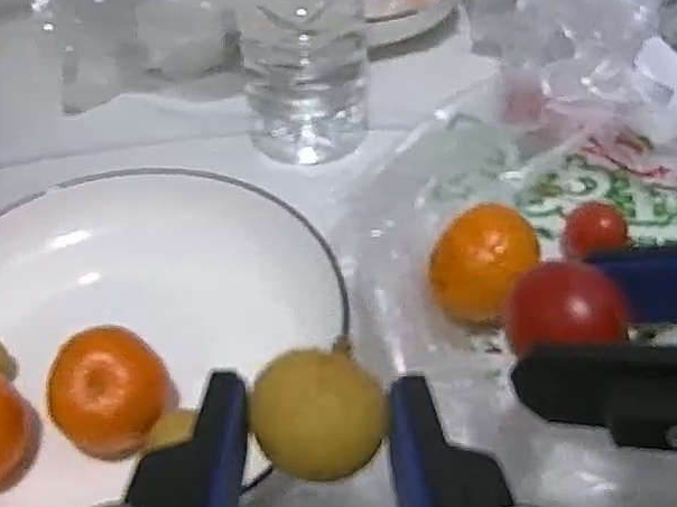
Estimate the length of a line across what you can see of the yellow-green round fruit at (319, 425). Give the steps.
True size ~ 2.3 cm
Edge pixels: (319, 349), (319, 480)
Apparent size = 480 - 349 = 131 px
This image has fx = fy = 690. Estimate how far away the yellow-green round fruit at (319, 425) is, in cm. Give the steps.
Distance from the camera = focal length * true size / apparent size = 690 * 2.3 / 131 = 12.1 cm
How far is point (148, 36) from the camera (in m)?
0.40
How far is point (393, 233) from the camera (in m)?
0.22
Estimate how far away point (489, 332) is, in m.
0.26
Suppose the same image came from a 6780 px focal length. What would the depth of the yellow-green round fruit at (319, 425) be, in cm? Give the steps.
Distance from the camera = focal length * true size / apparent size = 6780 * 2.3 / 131 = 119.0 cm
